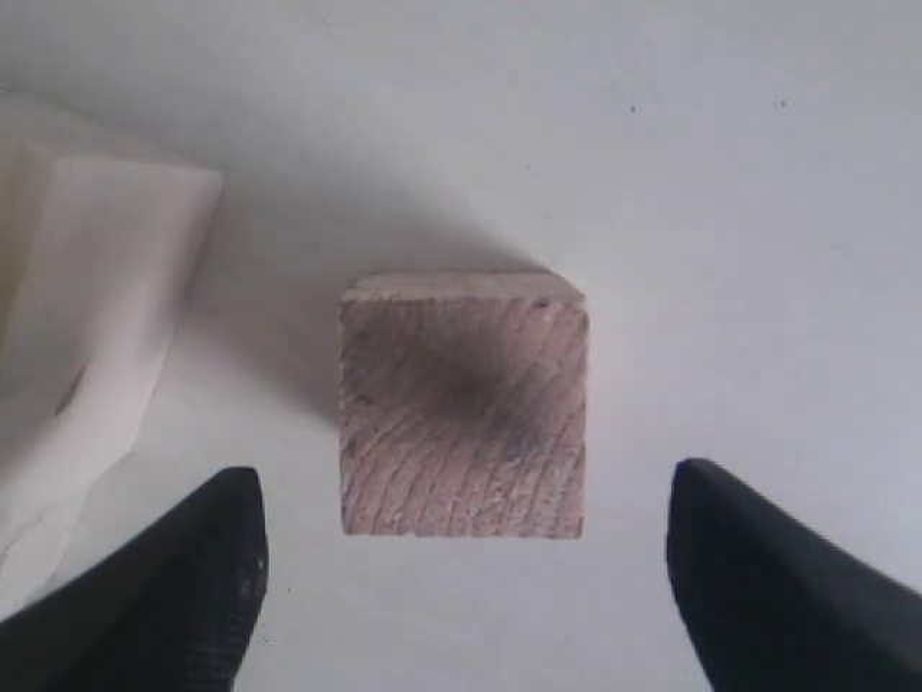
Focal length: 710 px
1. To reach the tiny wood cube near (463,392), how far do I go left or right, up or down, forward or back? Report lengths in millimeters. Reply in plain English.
Head 0 millimetres left, 10 millimetres up and 26 millimetres forward.
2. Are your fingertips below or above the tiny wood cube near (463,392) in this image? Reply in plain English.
In the image, the fingertips are below the tiny wood cube near (463,392).
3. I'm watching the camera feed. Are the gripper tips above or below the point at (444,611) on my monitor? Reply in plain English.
In the frame, the gripper tips are above the point at (444,611).
